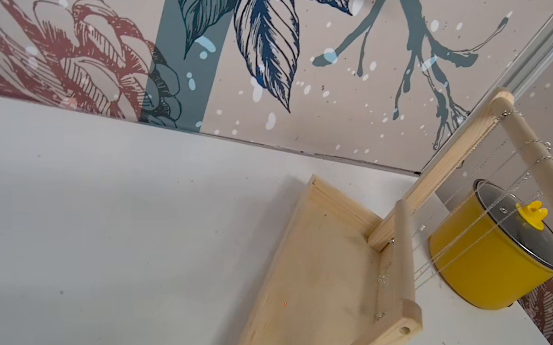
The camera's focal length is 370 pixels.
Query: Between the spot at column 102, row 84 and the spot at column 417, row 85, which is further from where the shot was taken? Use a full sentence.
Result: Comparing the spot at column 102, row 84 and the spot at column 417, row 85, the more distant object is the spot at column 417, row 85.
Query: What's the distance to the spot at column 471, row 327 from the camera position? Use a full sentence.
Result: From the viewpoint of this photo, the spot at column 471, row 327 is 50.4 centimeters away.
Query: What's the length of the vector from the spot at column 529, row 97 to the spot at column 300, row 2? Use a full sentence.
Result: The actual distance between the spot at column 529, row 97 and the spot at column 300, row 2 is close to 51.2 centimeters.
Query: So how far away from us is the spot at column 73, row 104 in this picture? Use a full sentence.
Result: The spot at column 73, row 104 sits 48.9 centimeters from the camera.
Query: How far into the scene is the spot at column 529, row 97, counting from the camera? Use a full sentence.
Result: The range from the camera to the spot at column 529, row 97 is 72.6 centimeters.
Query: Please estimate how far the spot at column 471, row 327 lies from the spot at column 172, row 294. Use a full sentence.
Result: The spot at column 471, row 327 and the spot at column 172, row 294 are 42.9 centimeters apart.
Query: hey which is further back, the spot at column 300, row 2 or the spot at column 172, row 294
Use a full sentence.
Result: Of the two, the spot at column 300, row 2 and the spot at column 172, row 294, the farther is the spot at column 300, row 2.
Query: How far is the spot at column 102, row 84 from the spot at column 73, row 104? Use a full sentence.
Result: The Euclidean distance from the spot at column 102, row 84 to the spot at column 73, row 104 measures 4.4 centimeters.
